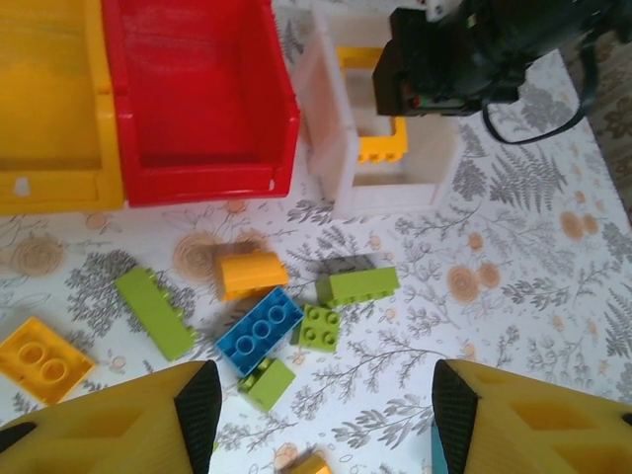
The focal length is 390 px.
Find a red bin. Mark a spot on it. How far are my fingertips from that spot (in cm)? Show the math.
Where the fingertips would meet: pixel (326, 378), depth ≈ 9.4 cm
Red bin: pixel (204, 101), depth ≈ 33.8 cm
Ahead = object depth - fingertip depth = 33.8 - 9.4 = 24.4 cm
Right of the fingertips ≈ -10.3 cm
Down from the fingertips ≈ -15.5 cm
Distance = √(ahead² + right² + down²) = √(24.4² + (-10.3)² + (-15.5)²) = 30.7 cm
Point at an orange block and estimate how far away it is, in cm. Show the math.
Location: (38, 359)
Opposite edges: (8, 337), (74, 387)
Size in pixels = √((74 - 8)² + (387 - 337)²) = 83 px
Actual size ≈ 4.7 cm
Depth = focal length × actual size / size in pixels = 390 × 4.7 / 83 = 22.1 cm
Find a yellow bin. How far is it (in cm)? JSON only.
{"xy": [75, 138], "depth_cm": 28.7}
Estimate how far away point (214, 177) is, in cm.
27.9
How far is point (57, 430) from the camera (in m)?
0.061
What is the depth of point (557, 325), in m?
0.431
